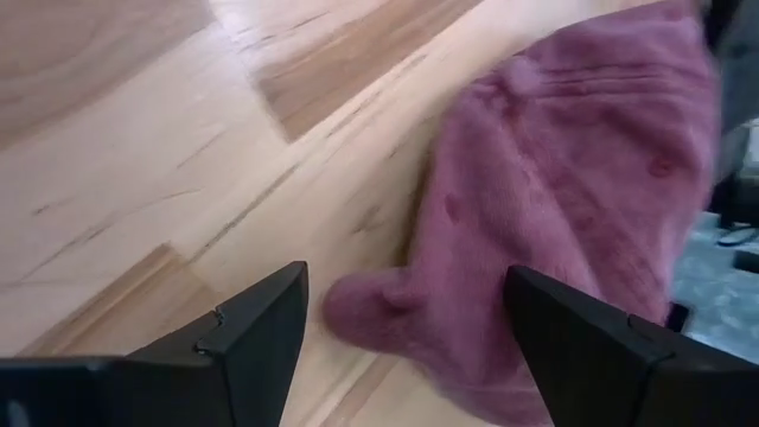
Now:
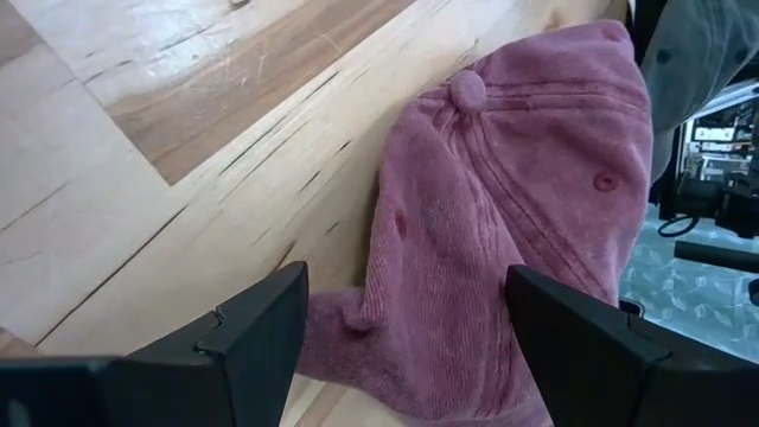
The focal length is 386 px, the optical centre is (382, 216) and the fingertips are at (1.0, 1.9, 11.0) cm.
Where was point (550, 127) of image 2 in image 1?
[603, 112]
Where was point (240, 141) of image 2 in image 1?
[345, 110]
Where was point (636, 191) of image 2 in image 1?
[694, 177]
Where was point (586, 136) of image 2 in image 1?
[641, 121]
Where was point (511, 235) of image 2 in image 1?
[563, 220]
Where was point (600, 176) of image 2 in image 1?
[656, 161]
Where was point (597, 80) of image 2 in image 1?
[655, 62]
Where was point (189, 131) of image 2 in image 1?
[308, 97]
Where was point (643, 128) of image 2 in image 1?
[704, 111]
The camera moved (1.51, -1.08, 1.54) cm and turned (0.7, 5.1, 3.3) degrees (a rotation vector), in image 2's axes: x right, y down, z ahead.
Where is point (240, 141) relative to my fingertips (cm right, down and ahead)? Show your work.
Same point in image 1: (345, 110)
Lens distortion: small
Corrected for the turn = (345, 110) rotated by (-0.7, -5.1, -3.3) degrees = (304, 117)
Shift in x = 304 − 240 = 64 px
Pixels from centre = 304 − 382 = -78 px
Depth = (focal length × move right − pixels from centre × move ahead) ÷ shift = (386 × 1.51 − (-78) × 1.54) ÷ 64 = (582.86 − (-120.12)) ÷ 64 = 702.98 ÷ 64 = 11.0 cm
Right of the camera = (x − centre x) × depth ÷ focal length = (240 − 382) × 11.0 ÷ 386 = -4.0 cm
Down from the camera = (y − centre y) × depth ÷ focal length = (141 − 216) × 11.0 ÷ 386 = -2.1 cm
Offset = (right, down, depth) − fingertips = (-4.0, -2.1, 11.0) − (1.0, 1.9, 11.0) = (-5.0, -4.0, 0.0) cm
If I closed now, would that point be between the fingertips? no
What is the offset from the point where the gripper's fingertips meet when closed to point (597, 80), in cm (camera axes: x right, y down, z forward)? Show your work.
Same point in image 1: (655, 62)
Lens distortion: too large to triangulate
Depth by eye ≈ 13.2 cm
Right of the camera = (x − centre x) × depth ÷ focal length = (597 − 382) × 13.2 ÷ 386 = 7.4 cm
Down from the camera = (y − centre y) × depth ÷ focal length = (80 − 216) × 13.2 ÷ 386 = -4.7 cm
Offset = (right, down, depth) − fingertips = (7.4, -4.7, 13.2) − (1.0, 1.9, 11.0) = (6.4, -6.6, 2.2) cm
If I closed now, would that point be between the fingertips? no
